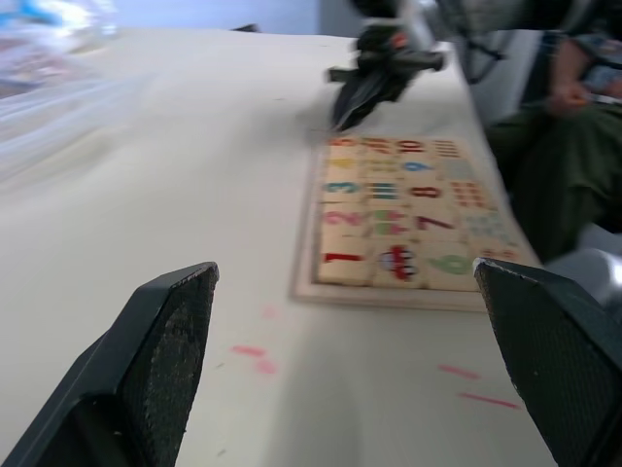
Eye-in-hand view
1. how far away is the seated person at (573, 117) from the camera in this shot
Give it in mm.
867 mm from the camera.
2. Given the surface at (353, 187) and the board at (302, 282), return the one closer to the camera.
The board at (302, 282) is nearer the lens.
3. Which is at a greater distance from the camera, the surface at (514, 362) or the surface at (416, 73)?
The surface at (416, 73) is the farther one.
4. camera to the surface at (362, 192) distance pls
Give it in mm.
It's roughly 262 mm from the lens.
